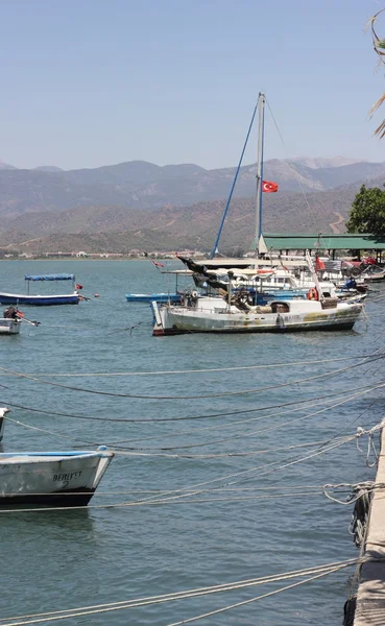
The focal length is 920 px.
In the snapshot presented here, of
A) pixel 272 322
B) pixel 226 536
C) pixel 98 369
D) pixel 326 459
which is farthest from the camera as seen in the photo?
pixel 272 322

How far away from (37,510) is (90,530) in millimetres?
1607

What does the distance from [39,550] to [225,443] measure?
8.89 meters

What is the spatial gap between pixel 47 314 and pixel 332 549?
6122cm

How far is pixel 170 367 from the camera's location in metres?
42.8

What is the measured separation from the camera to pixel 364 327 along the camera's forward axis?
2327 inches

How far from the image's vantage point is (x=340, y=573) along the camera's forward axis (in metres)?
16.5

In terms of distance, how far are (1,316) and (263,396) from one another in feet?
134

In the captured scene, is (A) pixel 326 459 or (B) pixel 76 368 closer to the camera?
(A) pixel 326 459

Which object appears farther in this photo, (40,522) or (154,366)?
(154,366)

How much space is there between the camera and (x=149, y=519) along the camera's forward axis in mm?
19891

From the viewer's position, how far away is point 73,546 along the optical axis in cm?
1830

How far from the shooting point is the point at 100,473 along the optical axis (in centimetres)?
1977

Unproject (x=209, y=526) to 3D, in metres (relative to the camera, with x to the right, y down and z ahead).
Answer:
(0.35, 4.49, 19.36)

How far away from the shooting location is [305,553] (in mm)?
17609

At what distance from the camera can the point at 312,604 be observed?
15172mm

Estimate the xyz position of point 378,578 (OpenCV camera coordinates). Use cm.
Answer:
(257, 367, 1273)

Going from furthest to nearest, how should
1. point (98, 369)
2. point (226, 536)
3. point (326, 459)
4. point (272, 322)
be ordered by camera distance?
point (272, 322)
point (98, 369)
point (326, 459)
point (226, 536)

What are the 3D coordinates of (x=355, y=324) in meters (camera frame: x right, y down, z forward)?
(10.73, 0.79, 60.69)

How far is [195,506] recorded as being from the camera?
20.9m

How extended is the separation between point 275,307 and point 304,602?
129 ft

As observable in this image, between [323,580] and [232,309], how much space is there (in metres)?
38.1

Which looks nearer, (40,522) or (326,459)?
(40,522)
